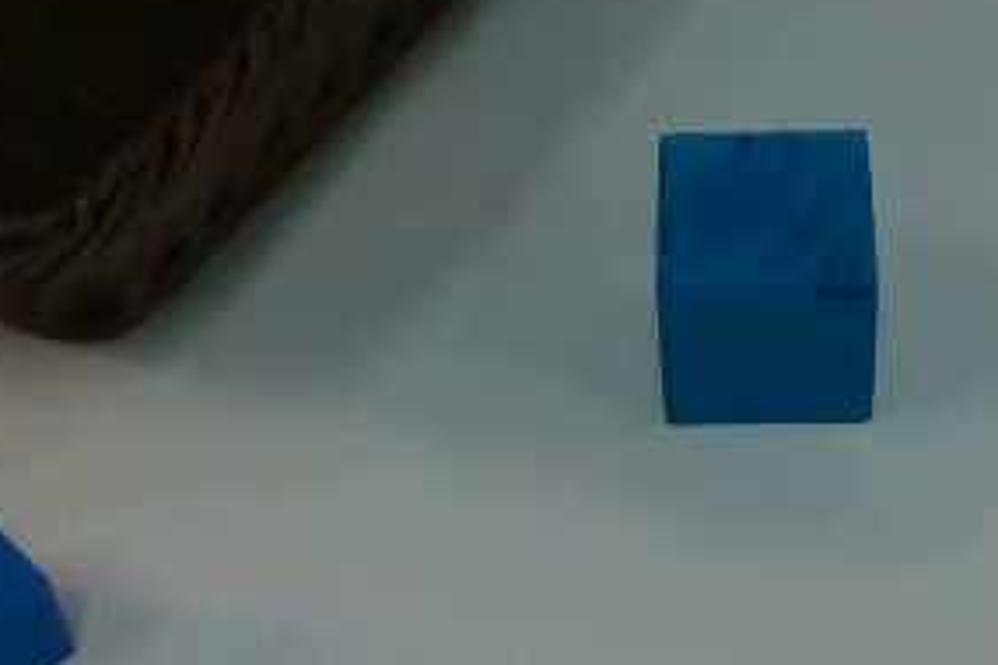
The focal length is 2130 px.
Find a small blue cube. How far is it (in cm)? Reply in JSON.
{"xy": [768, 278], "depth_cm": 46.8}
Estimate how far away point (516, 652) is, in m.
0.467
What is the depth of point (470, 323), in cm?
53.1
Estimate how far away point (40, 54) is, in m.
0.585
